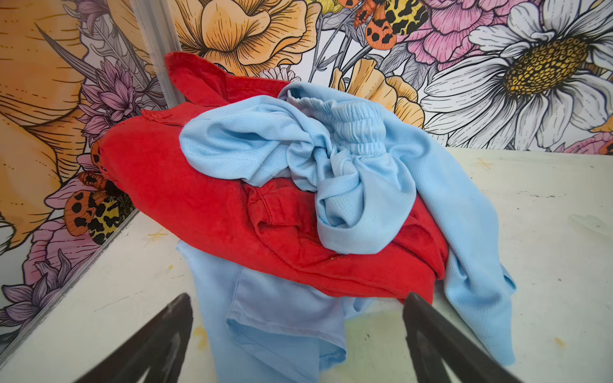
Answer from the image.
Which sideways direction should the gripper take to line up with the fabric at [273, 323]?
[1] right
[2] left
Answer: [2] left
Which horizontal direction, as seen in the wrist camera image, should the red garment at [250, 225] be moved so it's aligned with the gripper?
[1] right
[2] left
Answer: [1] right
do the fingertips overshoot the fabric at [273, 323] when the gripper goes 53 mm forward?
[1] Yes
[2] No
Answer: [1] Yes
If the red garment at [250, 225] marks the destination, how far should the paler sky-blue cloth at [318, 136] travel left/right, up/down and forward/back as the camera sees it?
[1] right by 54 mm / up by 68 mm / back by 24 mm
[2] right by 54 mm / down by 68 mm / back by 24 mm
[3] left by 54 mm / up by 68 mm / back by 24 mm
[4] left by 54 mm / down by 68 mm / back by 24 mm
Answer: [4] left by 54 mm / down by 68 mm / back by 24 mm
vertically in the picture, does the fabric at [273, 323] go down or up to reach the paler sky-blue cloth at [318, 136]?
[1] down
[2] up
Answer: [2] up
